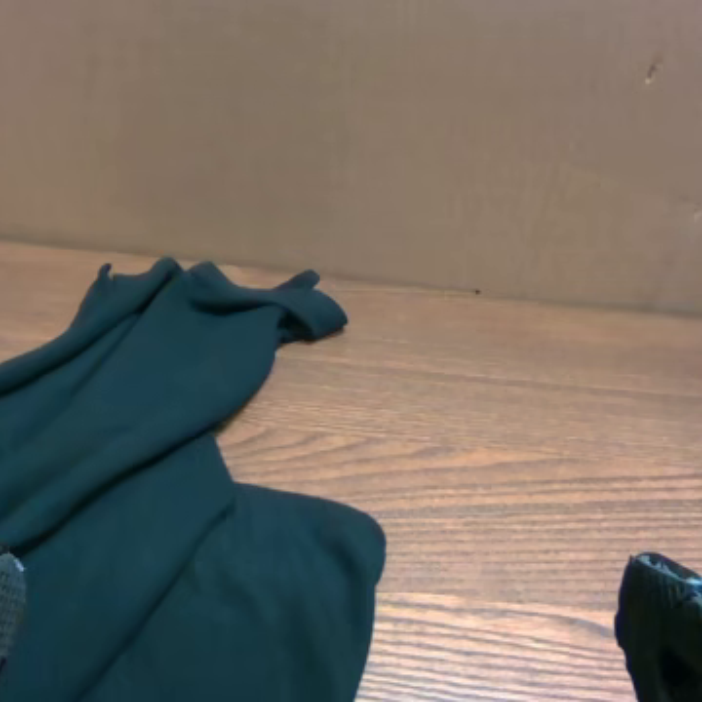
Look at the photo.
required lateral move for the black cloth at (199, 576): left
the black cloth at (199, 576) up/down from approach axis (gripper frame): down: 14.8 cm
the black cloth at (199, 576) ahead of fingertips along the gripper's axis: 14.5 cm
